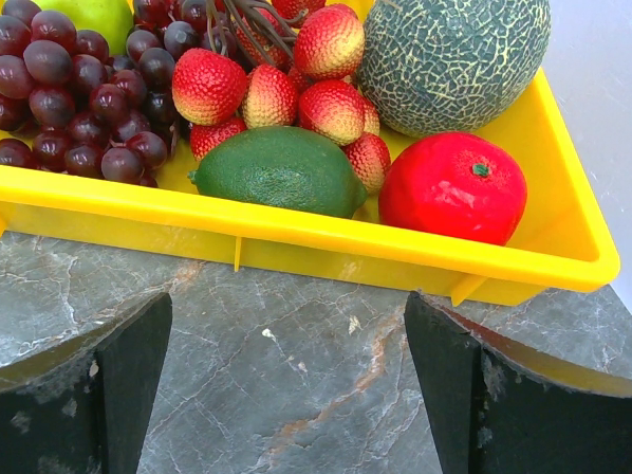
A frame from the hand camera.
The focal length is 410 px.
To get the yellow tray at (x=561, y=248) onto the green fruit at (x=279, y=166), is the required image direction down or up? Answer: Up.
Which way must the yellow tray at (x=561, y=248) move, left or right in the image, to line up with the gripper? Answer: Left.
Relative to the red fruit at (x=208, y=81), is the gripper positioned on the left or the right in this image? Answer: Right.
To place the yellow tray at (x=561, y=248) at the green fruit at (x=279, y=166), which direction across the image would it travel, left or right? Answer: Left.
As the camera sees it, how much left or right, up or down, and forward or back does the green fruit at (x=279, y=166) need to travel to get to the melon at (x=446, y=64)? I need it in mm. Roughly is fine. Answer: 93 millimetres to the right, 65 millimetres up, 31 millimetres forward.
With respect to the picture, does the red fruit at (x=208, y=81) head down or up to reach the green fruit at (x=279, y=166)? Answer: Down.
